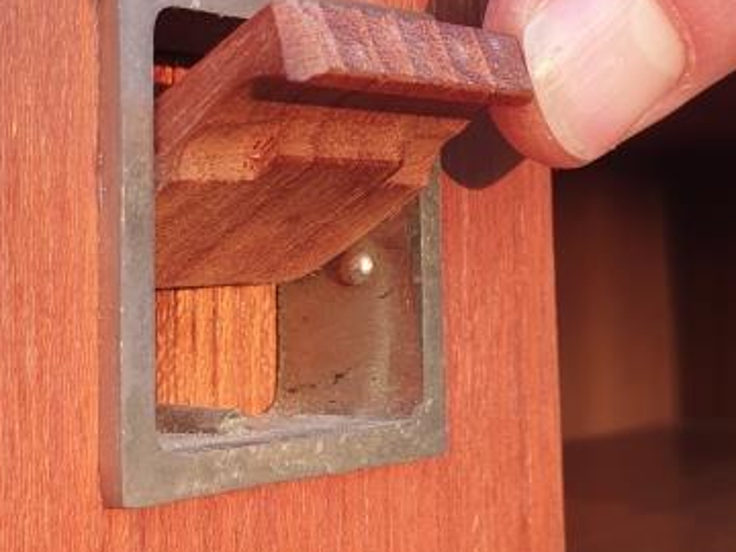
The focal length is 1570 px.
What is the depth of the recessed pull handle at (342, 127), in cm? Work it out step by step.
Endpoints: (159, 290), (477, 28)
Actual size ≈ 3.8 cm
Size in pixels = √((477 − 159)² + (290 − 28)²) = 412 px
Distance = focal length × actual size ÷ size in pixels = 1570 × 3.8 ÷ 412 = 14.5 cm
